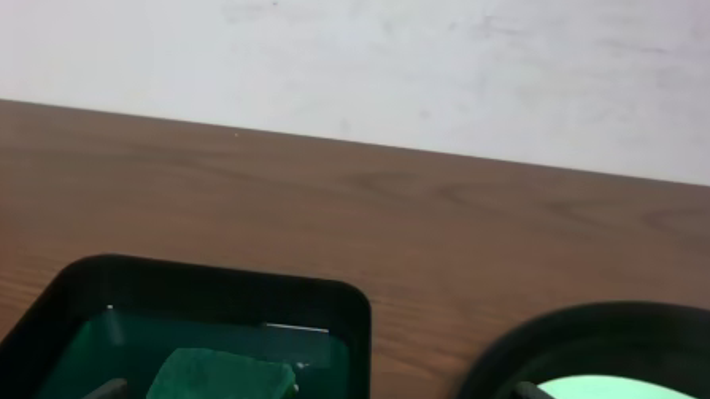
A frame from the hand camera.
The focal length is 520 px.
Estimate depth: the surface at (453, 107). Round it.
24 in
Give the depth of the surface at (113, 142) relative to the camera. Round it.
22 in
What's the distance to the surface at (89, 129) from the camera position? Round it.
22 in
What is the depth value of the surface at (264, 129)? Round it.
25 in
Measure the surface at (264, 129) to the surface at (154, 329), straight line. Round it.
14 in
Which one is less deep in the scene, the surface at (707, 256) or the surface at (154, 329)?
the surface at (154, 329)
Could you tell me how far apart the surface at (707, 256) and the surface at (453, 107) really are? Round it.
11 in
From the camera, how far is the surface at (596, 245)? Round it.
18 in
